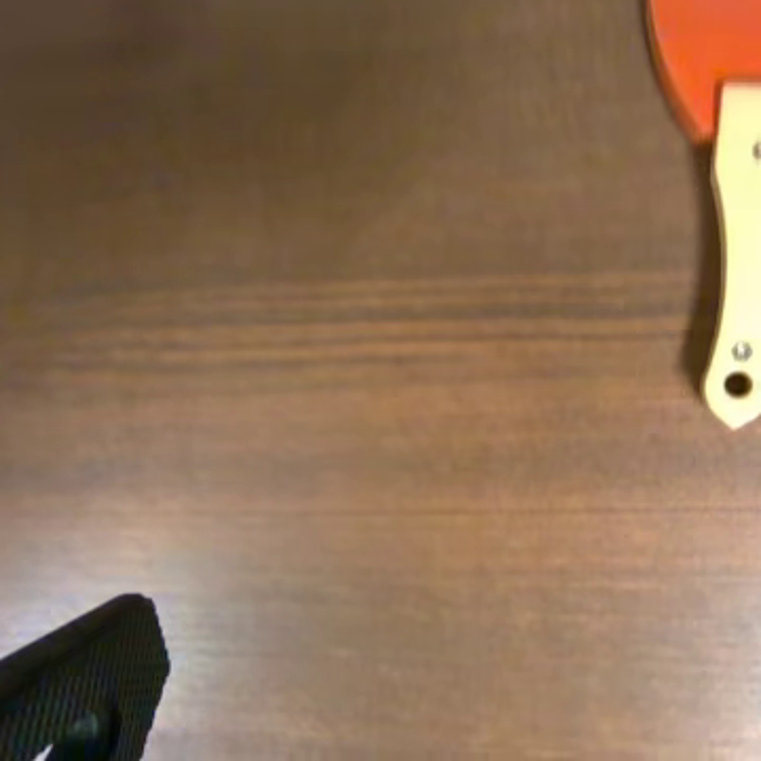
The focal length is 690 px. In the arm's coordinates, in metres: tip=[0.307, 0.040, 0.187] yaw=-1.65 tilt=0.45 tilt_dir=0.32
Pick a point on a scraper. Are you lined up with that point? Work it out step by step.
Scraper: pixel (755, 235)
Going straight down, the gripper lands at: (571, 452)
Gap right in the image ≈ 0.069 m
Gap up in the image ≈ 0.087 m
Image right, in the arm's axes = (cos(yaw), sin(yaw)) = (cos(-1.65), sin(-1.65)) = (-0.079, -0.997)
Image up, in the arm's axes = (-sin(yaw), cos(yaw)) = (0.997, -0.079)
Move = gap right · image right + gap up · image up = 0.069 · (-0.079, -0.997) + 0.087 · (0.997, -0.079) = (0.081, -0.076) m
Target = tip + move = (0.307, 0.040) + (0.081, -0.076) = (0.388, -0.036) m
Distance to move = √(0.081² + (-0.076)²) = 0.111 m
Lined up (within 0.02 m)? 0.111 ≥ 0.02, so no
